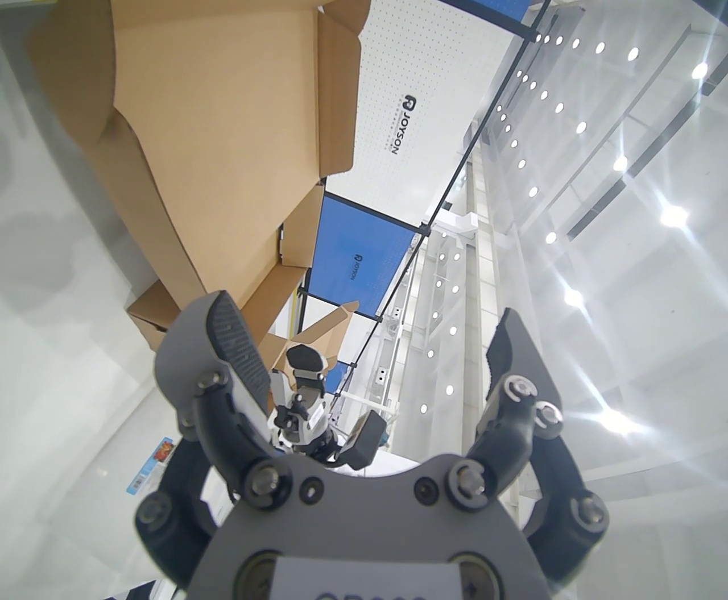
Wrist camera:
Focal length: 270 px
Question: Estimate depth: point (x=303, y=54). [m] A rough figure will do. Just the number.
Answer: 0.3

Question: What's the z-distance of point (x=355, y=400) from the camera in m? A rough figure will do. Just the number.
Answer: 5.5

Question: Please tell me the depth of point (x=580, y=138) as seen from the camera. [m] A rough figure will do. Just the number.
Answer: 4.4

Question: Give me the depth of point (x=644, y=454). [m] A rough figure will do. Just the number.
Answer: 2.7

